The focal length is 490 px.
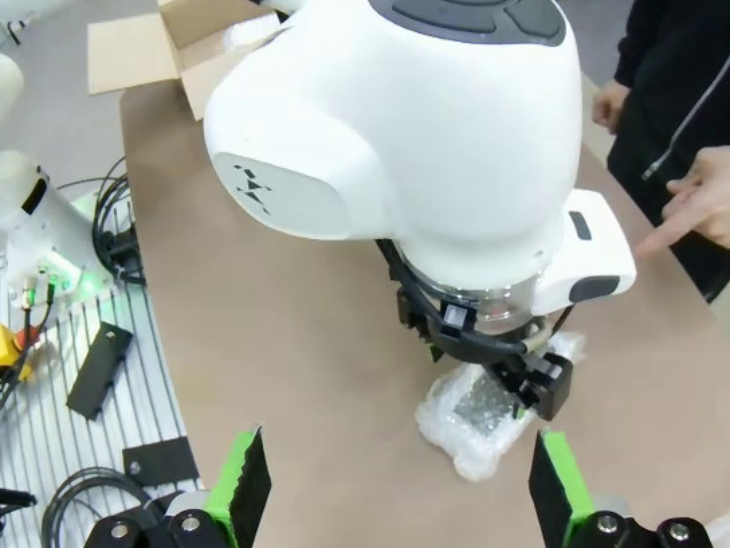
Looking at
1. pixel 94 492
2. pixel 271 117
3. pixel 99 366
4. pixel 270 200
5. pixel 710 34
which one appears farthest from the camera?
pixel 99 366

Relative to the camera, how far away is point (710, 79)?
1.482 feet

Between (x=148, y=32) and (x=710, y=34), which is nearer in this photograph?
(x=710, y=34)

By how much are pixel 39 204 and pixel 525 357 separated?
2.294 feet

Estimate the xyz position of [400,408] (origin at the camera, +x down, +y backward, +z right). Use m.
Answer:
(0.133, -0.464, 0.035)

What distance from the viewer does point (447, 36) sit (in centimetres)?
13.4

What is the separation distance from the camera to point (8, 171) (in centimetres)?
54.6

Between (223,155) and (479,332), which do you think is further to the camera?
(479,332)

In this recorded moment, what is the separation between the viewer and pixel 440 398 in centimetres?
41.5

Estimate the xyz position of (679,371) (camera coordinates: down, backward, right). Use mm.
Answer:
(102, -446, 345)

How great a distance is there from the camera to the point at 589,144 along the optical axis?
1.75 meters

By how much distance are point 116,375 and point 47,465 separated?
0.634 feet

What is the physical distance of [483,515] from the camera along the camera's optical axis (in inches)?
15.96

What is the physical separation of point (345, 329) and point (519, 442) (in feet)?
0.70

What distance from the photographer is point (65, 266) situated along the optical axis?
27.53 inches

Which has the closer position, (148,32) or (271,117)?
(271,117)

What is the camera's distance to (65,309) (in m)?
0.71

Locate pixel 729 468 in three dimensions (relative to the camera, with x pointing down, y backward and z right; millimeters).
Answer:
(203, -387, 394)

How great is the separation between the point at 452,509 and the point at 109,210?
717mm

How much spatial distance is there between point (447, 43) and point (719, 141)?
1.815ft

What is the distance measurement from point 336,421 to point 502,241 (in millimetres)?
326

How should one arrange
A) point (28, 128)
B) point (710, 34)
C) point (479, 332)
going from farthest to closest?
point (28, 128)
point (710, 34)
point (479, 332)

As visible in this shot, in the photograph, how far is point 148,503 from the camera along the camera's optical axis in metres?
0.50
